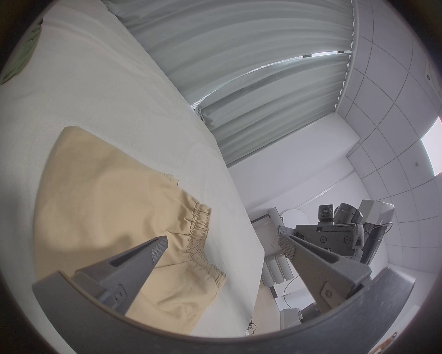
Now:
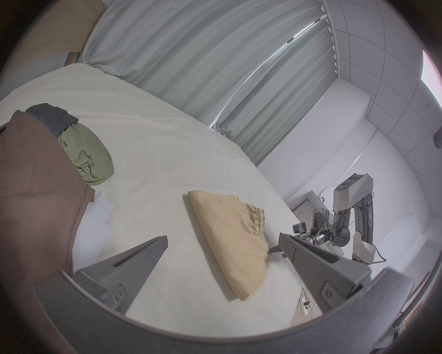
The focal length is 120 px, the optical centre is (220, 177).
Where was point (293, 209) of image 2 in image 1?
[252, 221]
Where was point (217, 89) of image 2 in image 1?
[214, 68]
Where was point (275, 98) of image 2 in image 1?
[269, 105]
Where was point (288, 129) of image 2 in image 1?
[270, 141]
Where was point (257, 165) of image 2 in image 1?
[228, 166]
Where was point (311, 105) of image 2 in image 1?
[301, 127]
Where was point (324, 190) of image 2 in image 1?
[286, 211]
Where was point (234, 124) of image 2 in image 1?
[218, 113]
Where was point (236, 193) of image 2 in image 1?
[181, 177]
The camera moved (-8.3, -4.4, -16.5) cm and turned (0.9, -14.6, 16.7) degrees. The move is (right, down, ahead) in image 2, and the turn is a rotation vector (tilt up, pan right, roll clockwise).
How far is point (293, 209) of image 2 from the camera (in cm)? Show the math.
Same point in image 1: (252, 221)
Lens distortion: too large to triangulate
Depth: about 210.5 cm
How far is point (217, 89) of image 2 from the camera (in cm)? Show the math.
Same point in image 1: (214, 68)
Lens distortion: too large to triangulate
Depth: about 102.1 cm
